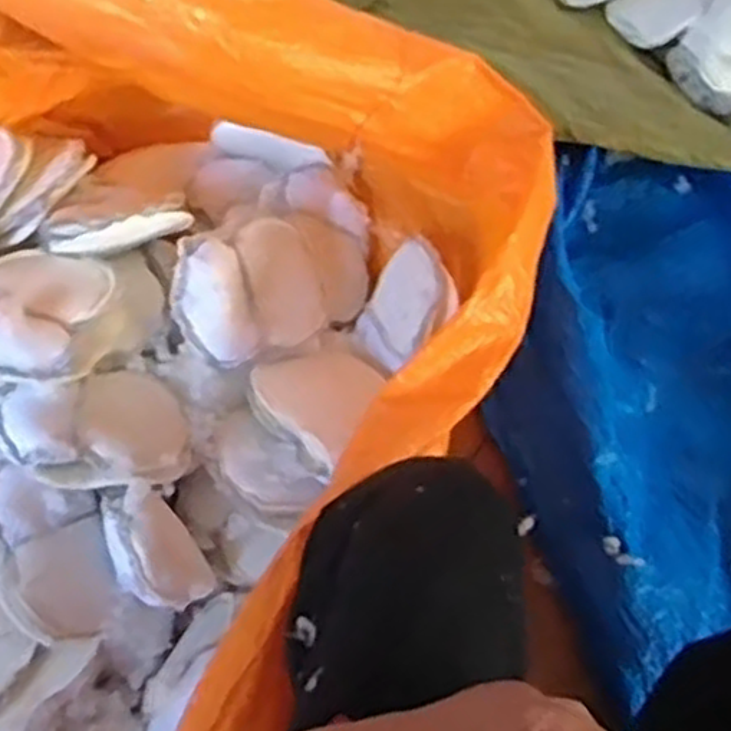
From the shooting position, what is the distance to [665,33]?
4.162 ft

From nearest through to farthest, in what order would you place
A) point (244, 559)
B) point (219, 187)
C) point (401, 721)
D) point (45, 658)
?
1. point (401, 721)
2. point (45, 658)
3. point (244, 559)
4. point (219, 187)

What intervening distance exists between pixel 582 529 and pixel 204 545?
0.381 m

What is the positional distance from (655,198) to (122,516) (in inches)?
30.44

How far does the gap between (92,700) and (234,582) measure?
0.176 metres

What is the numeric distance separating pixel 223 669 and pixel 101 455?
281mm

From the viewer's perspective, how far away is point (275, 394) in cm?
93.4

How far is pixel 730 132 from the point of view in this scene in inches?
47.66

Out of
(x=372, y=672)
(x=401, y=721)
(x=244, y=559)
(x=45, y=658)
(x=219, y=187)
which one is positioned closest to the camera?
(x=401, y=721)

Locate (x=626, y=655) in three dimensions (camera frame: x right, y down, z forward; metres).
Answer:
(0.249, 0.278, 0.906)

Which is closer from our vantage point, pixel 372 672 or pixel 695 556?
pixel 372 672

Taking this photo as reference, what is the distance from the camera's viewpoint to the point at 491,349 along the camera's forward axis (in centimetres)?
87.6

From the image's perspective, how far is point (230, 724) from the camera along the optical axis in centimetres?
63.4

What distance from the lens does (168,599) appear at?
2.872ft

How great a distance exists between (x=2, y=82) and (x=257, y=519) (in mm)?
521

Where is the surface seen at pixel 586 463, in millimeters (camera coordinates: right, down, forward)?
(227, 102, 986)

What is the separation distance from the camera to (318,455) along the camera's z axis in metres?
0.906

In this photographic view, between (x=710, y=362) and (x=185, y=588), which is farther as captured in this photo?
(x=710, y=362)

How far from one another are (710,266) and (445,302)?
0.387 m

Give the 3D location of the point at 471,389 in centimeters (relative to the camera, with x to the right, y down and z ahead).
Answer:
(9.5, 2.3, 86.4)

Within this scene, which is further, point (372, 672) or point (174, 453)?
point (174, 453)

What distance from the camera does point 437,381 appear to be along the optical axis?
2.843 feet

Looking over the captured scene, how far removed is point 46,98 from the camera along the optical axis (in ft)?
3.307
